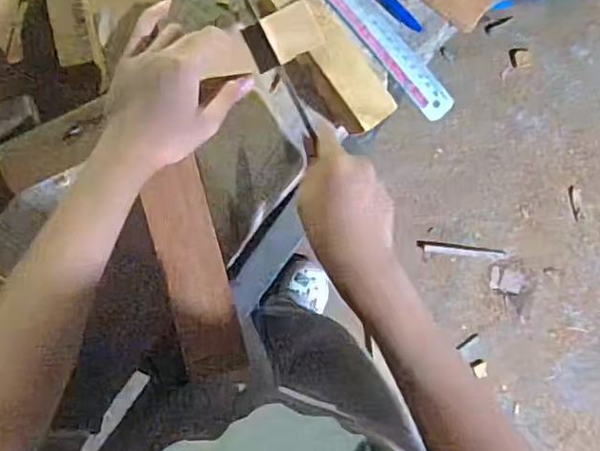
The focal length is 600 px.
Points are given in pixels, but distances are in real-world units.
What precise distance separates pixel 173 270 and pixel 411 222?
36.00 inches

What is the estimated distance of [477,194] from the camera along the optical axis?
1.295m

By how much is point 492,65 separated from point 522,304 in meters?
0.515

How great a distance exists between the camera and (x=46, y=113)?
49.7 cm

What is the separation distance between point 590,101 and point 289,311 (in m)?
1.052

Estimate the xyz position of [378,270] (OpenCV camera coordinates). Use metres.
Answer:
(0.051, 0.028, 0.409)

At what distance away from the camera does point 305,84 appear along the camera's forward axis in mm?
490

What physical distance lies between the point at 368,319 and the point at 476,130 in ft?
3.212

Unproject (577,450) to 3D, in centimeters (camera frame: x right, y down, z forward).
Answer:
(58.7, 47.3, 138.0)

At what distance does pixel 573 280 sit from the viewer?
4.420 ft

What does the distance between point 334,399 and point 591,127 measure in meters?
1.041

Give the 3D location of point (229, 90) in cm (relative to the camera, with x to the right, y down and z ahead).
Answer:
(-5.3, -10.2, 43.3)

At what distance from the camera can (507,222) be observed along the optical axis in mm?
1307

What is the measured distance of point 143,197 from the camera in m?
0.433

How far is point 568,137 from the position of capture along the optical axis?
4.390 feet

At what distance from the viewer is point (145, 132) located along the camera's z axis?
0.396 metres

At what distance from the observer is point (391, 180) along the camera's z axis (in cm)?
127.9
